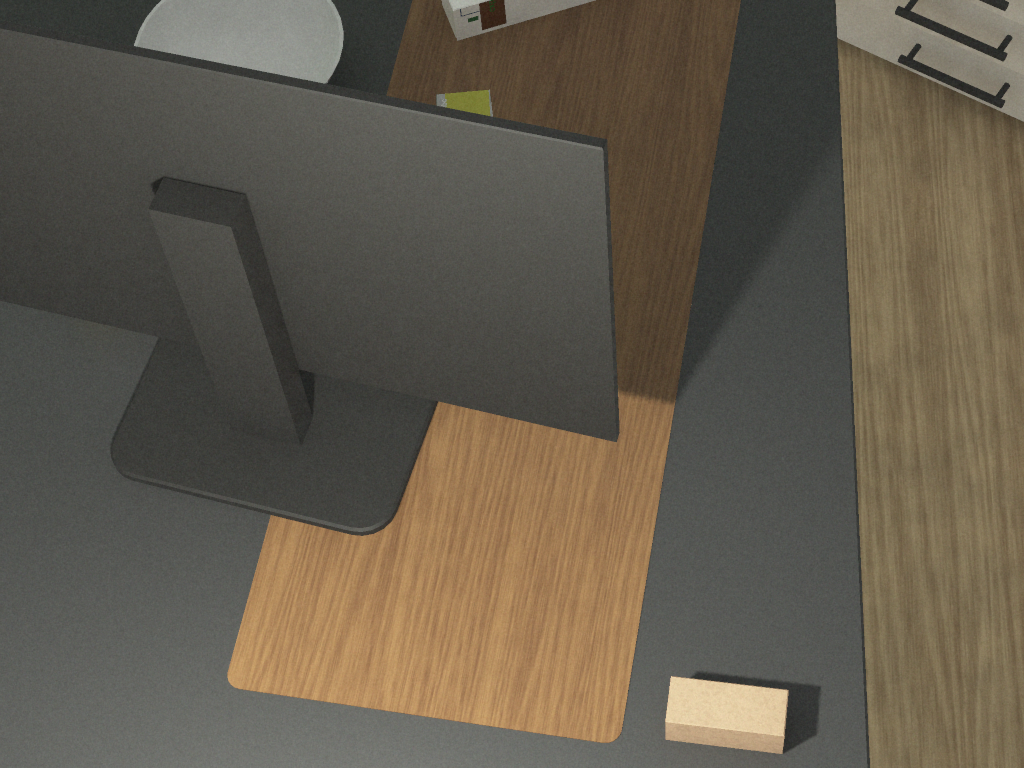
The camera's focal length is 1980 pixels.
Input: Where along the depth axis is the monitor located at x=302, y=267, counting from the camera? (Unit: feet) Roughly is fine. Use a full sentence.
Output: In camera coordinates, the monitor located at x=302, y=267 has a depth of 4 ft.
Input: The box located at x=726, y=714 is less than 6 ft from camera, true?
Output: Yes
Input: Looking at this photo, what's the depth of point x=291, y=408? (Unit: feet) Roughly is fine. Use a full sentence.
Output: In camera coordinates, point x=291, y=408 has a depth of 5 ft.
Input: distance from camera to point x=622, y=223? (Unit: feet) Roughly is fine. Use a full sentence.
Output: The picture puts point x=622, y=223 at a depth of 5 ft.
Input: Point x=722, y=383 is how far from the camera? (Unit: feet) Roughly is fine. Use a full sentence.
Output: Point x=722, y=383 sits 5 ft from the camera.
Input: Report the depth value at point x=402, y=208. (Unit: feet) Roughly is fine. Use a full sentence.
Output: From the lens, point x=402, y=208 is about 4 ft away.
